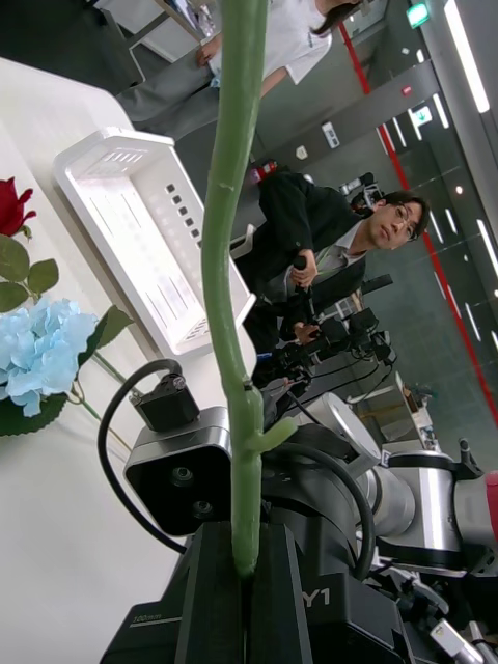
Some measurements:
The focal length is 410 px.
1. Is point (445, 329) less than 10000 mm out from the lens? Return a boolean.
True
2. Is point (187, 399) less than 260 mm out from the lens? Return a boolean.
True
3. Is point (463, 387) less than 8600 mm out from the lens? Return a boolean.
True
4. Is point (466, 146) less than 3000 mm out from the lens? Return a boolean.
False
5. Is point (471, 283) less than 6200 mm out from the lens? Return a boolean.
True
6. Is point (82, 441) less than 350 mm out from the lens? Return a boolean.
False
